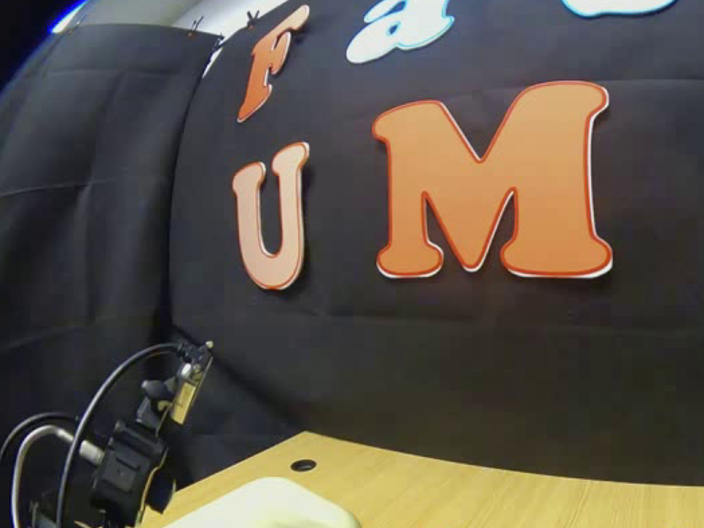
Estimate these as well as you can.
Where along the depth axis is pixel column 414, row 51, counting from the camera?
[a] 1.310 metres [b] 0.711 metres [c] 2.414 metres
b
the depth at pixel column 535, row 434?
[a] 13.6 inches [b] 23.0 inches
b
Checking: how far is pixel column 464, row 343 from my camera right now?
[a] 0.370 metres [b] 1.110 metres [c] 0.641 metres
c
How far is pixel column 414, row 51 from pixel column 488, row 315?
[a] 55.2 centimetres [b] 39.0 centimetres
a
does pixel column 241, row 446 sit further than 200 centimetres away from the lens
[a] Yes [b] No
b
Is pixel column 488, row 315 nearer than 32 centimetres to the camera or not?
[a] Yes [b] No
b
